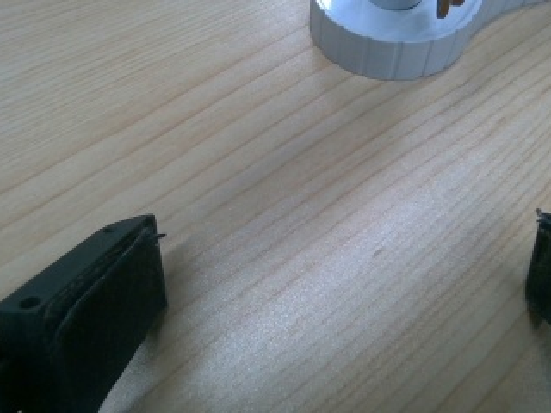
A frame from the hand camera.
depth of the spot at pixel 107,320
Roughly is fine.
Depth: 7 cm.
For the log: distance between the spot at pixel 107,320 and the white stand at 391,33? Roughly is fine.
approx 11 cm
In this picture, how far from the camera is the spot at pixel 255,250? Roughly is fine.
Approximately 10 cm.
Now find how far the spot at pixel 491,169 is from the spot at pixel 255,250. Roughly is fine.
Roughly 7 cm.
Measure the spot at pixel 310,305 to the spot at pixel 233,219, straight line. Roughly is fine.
Around 3 cm, point to point.
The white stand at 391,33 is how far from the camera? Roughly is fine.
The camera is 12 cm from the white stand at 391,33.
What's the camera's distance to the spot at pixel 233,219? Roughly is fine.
Close to 11 cm.
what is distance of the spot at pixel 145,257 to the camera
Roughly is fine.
Close to 8 cm.
